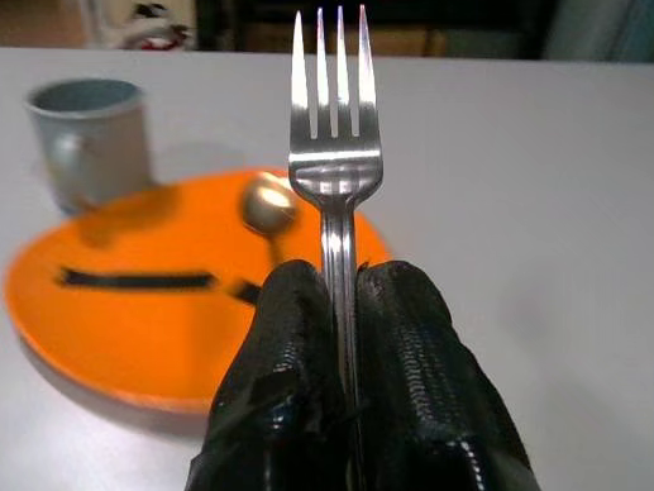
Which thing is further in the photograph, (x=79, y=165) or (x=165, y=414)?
(x=79, y=165)

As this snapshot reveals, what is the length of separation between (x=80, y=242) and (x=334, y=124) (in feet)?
0.814

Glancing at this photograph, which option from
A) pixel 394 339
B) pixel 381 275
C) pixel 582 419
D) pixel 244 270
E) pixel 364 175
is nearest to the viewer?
pixel 394 339

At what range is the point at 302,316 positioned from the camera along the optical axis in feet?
0.244

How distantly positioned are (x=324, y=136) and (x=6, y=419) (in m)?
0.209

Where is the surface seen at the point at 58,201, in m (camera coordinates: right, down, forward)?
(-0.196, -0.032, 0.365)

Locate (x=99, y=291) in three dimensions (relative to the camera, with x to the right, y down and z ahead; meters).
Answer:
(-0.135, 0.027, 0.297)

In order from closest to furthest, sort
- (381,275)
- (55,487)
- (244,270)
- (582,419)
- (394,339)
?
(394,339) → (381,275) → (55,487) → (582,419) → (244,270)

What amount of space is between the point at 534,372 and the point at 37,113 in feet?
1.103

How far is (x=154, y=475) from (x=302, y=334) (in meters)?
0.182

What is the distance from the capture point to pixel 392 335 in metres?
0.073

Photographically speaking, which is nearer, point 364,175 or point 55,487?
point 364,175

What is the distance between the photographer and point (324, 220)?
0.116 metres

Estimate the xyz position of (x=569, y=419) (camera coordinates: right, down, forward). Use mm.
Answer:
(120, 86, 259)

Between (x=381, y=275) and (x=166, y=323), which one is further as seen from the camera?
(x=166, y=323)

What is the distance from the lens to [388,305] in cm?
8.1

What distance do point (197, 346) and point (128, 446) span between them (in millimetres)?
61

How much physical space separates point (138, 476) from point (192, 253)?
15.2 centimetres

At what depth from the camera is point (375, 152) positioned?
12.6 centimetres

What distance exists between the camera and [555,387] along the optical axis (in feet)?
0.901

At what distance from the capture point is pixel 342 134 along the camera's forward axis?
0.129 meters

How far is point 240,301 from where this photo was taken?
0.974 feet

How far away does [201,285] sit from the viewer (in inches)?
12.15
